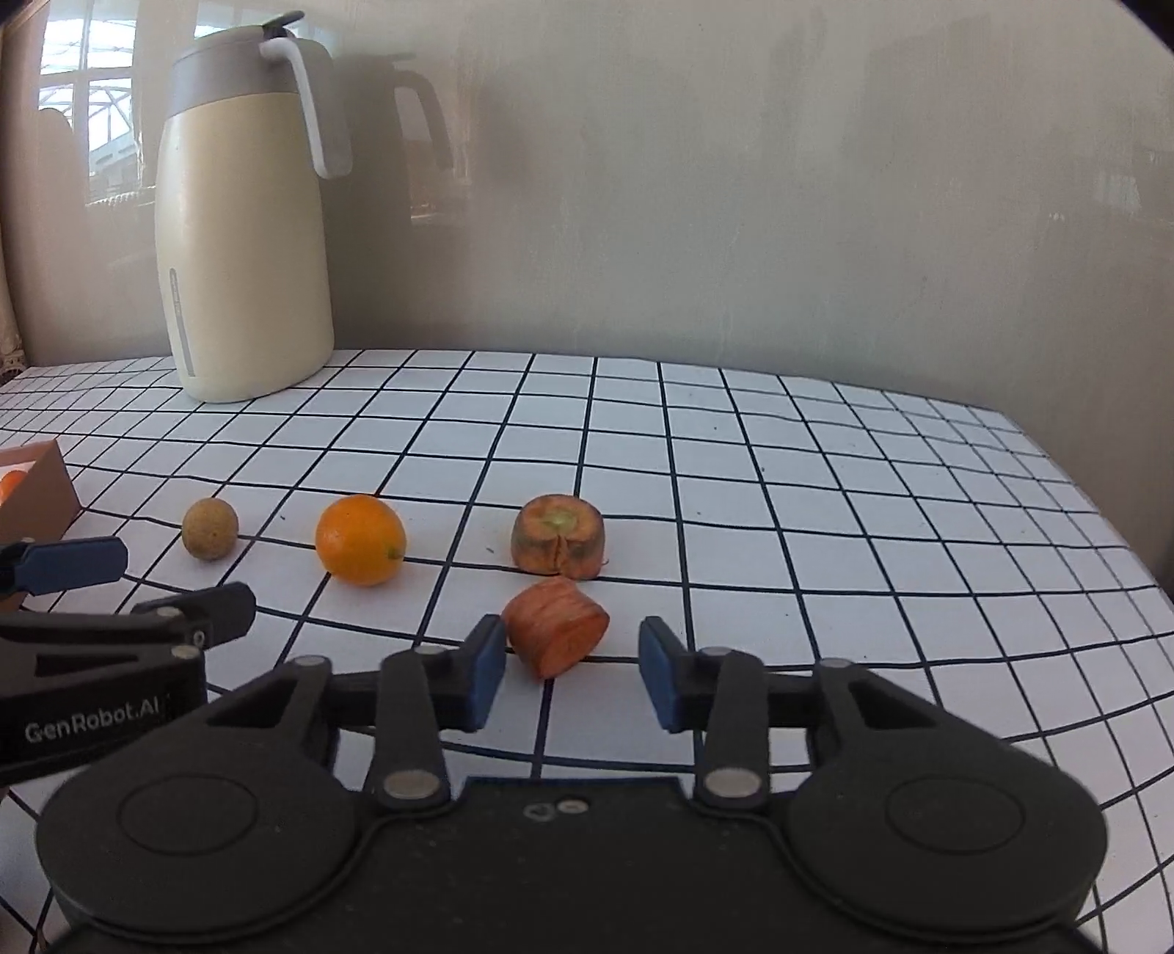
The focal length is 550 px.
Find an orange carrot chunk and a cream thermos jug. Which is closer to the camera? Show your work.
Orange carrot chunk: pixel (555, 624), depth ≈ 15.7 cm
Cream thermos jug: pixel (243, 219), depth ≈ 26.9 cm
Comparison: 15.7 < 26.9
Closer to the camera: orange carrot chunk
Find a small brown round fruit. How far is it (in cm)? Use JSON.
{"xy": [209, 529], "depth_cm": 19.3}
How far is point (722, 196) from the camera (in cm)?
35.4
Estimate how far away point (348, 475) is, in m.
0.262
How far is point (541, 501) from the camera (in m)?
0.210
